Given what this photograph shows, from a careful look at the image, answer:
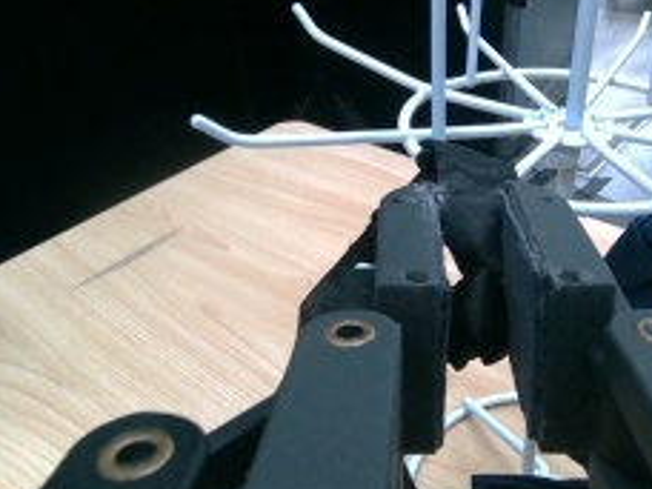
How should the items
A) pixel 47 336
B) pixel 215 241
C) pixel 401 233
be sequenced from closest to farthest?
pixel 401 233, pixel 47 336, pixel 215 241

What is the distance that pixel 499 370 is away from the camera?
363 millimetres

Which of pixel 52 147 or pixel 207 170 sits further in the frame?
pixel 52 147

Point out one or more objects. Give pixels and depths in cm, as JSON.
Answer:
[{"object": "dark cloth", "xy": [473, 273], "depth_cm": 9.4}, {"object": "rack", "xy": [587, 135], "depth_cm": 16.4}]

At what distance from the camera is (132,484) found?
0.187 ft

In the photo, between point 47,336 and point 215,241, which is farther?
point 215,241

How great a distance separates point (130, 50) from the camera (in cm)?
120.2

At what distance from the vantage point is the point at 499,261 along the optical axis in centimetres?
9.3

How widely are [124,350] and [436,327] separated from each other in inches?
14.52

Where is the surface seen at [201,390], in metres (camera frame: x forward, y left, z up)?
(0.380, 0.070, -0.084)

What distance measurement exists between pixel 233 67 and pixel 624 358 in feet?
4.637

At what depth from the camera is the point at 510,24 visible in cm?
138.2

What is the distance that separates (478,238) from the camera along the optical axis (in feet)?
0.313

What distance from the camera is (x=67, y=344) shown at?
1.391ft

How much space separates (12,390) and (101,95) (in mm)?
902

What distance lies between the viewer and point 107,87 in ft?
3.930

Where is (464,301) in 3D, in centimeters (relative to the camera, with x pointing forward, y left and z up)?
(9.3, -2.1, -0.9)

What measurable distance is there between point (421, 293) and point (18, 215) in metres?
1.223
